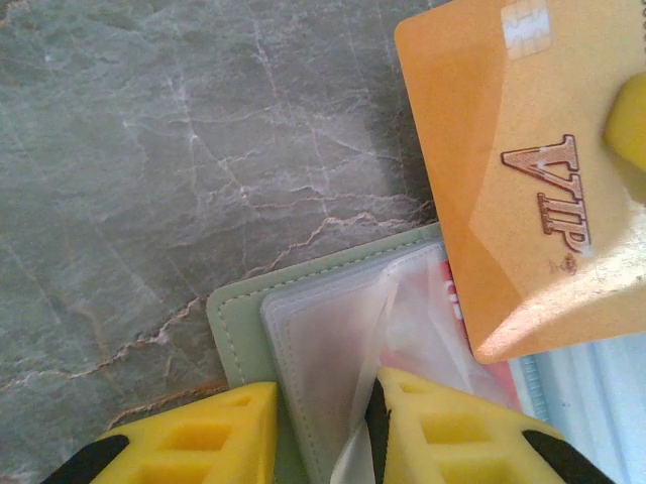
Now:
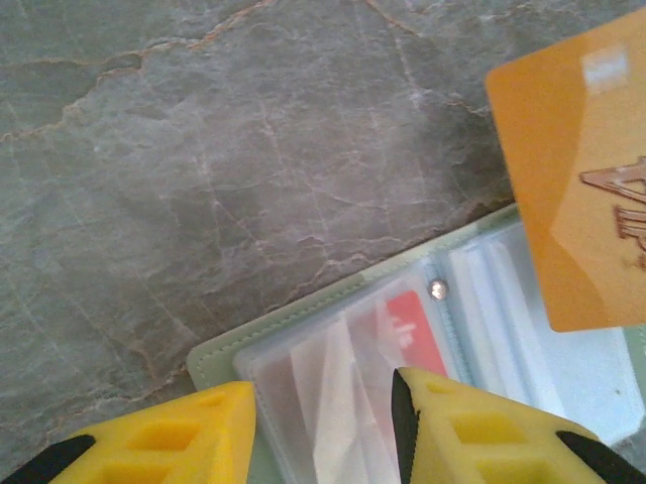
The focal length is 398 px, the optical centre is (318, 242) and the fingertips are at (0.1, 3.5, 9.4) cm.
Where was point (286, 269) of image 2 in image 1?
[275, 225]
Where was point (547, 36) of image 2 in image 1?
out of view
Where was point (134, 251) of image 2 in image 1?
[90, 188]
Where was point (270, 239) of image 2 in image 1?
[257, 186]
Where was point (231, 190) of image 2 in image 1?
[213, 122]
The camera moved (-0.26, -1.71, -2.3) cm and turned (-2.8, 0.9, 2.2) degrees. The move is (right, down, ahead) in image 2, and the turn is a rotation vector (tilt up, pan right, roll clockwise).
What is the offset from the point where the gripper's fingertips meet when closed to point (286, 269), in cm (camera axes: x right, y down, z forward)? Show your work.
Match in image 1: (275, 225)
Lens distortion: small
Corrected for the turn = (275, 225) rotated by (2.8, -0.9, -2.2) degrees = (268, 207)
Parallax in y = 207 - 269 = -62 px
Pixels from centre = 207 - 242 = -35 px
Depth = (focal length * move down - pixels from centre * move ahead) / parallax = (398 * (-1.71) - (-35) * (-2.3)) / (-62) = (-680.58 - 80.5) / (-62) = -761.08 / (-62) = 12.3 cm
Right of the camera = (x - centre x) * depth / focal length = (286 - 318) * 12.3 / 398 = -1.0 cm
Down from the camera = (y - centre y) * depth / focal length = (269 - 242) * 12.3 / 398 = 0.8 cm
Offset = (right, down, depth) - fingertips = (-1.0, 0.8, 12.3) - (0.1, 3.5, 9.4) = (-1.1, -2.7, 2.9) cm
Between the fingers? no
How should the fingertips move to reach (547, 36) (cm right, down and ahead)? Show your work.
Match in image 1: out of view, so can't triangulate
Depth: about 14.4 cm
Right of the camera: about 8.4 cm
Down from the camera: about -7.6 cm
Offset = (right, down, depth) - fingertips = (8.4, -7.6, 14.4) - (0.1, 3.5, 9.4) = (8.3, -11.1, 5.0) cm
Between the fingers? no
